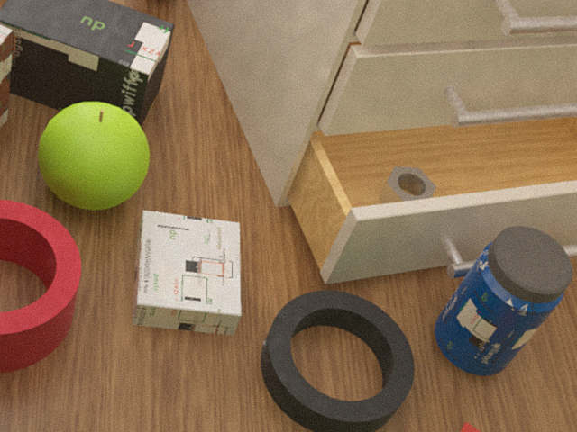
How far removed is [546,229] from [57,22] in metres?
0.425

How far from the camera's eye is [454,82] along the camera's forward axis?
73.5 centimetres

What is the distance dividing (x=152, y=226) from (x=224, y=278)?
6.6 centimetres

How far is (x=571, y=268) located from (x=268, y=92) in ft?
0.895

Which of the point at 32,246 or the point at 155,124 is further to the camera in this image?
the point at 155,124

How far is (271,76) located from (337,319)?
0.653 ft

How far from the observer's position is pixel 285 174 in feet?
2.565

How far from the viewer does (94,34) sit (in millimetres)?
771

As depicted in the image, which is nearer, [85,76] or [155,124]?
[85,76]

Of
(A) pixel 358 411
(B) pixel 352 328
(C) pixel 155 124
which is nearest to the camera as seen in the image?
(A) pixel 358 411

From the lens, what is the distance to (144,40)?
78.1cm

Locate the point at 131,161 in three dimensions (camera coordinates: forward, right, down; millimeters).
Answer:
(714, -113, -39)

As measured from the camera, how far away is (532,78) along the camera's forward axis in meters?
0.766

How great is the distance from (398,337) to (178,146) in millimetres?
245

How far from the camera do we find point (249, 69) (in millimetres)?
823

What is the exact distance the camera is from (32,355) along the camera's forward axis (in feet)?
2.135

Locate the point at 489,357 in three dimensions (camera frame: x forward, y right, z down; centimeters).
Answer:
(72.5, 14.6, 10.3)

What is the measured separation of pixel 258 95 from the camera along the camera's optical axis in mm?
813

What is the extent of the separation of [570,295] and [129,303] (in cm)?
36.8

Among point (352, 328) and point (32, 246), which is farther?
point (352, 328)

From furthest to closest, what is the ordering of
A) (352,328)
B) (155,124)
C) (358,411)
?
(155,124) → (352,328) → (358,411)

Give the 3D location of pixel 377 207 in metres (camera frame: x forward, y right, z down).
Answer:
(0.713, 0.064, -0.006)

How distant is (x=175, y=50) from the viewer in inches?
35.13
